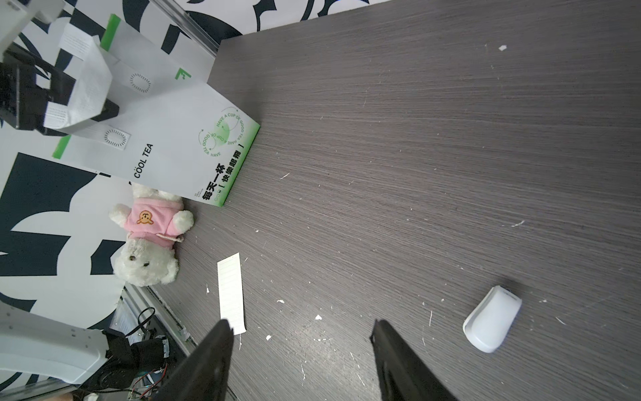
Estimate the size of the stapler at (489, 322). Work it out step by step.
True size ≈ 6.0 cm
Endpoints: (473, 345), (512, 292)
Size in the image = √((512 - 473)² + (345 - 292)²) = 66 px
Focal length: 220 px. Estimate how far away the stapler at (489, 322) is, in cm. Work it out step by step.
Distance = focal length × true size / size in the image = 220 × 6.0 / 66 = 20.0 cm
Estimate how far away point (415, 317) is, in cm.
27.3
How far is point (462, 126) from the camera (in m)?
0.289
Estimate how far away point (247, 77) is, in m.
0.600
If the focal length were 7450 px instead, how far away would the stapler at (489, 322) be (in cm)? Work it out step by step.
Distance = focal length × true size / size in the image = 7450 × 6.0 / 66 = 677.3 cm
